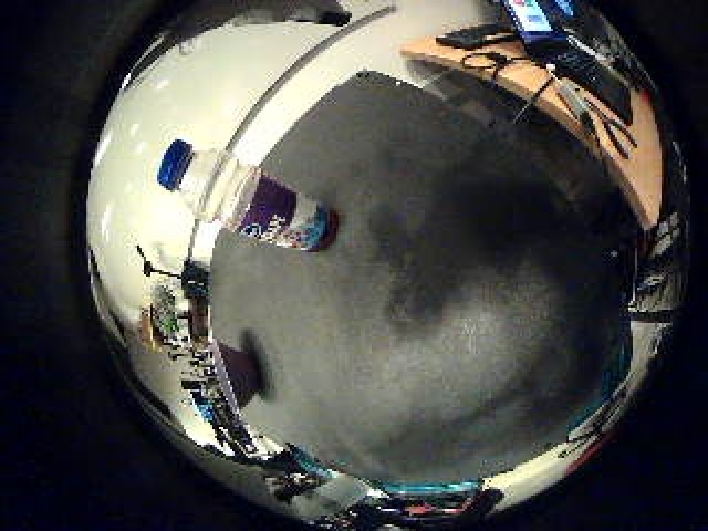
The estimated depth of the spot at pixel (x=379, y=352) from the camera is 5.3 inches.
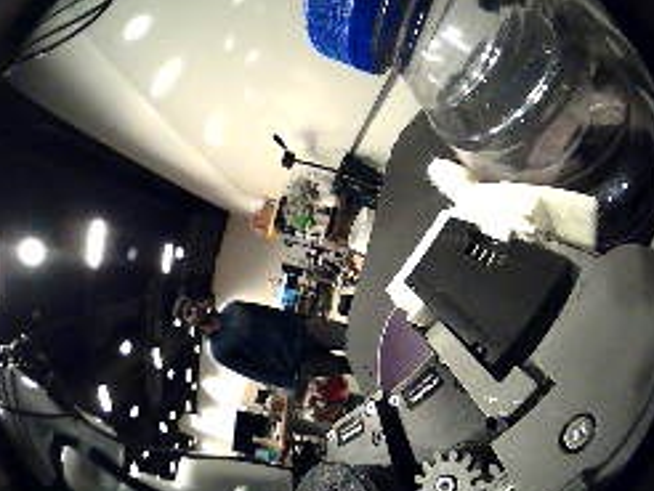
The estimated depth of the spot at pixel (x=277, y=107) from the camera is 32.7 inches.
